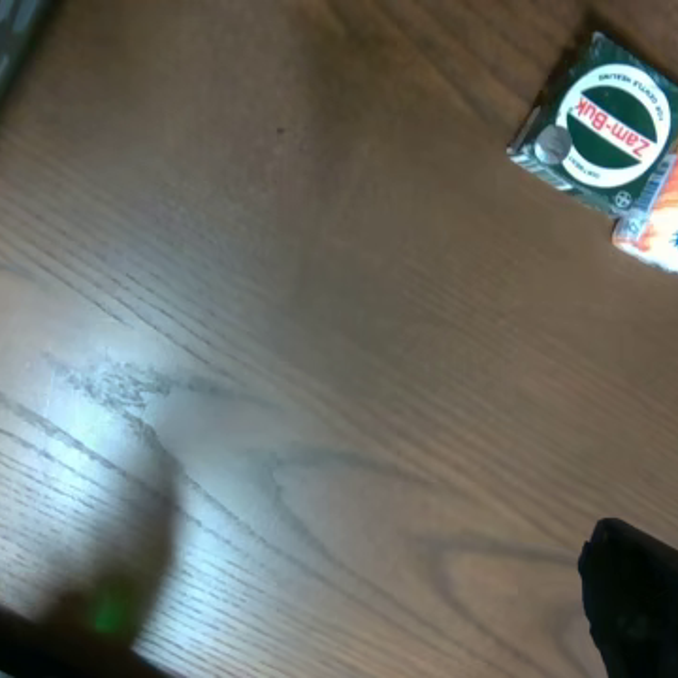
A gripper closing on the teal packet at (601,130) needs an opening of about 70 millimetres.
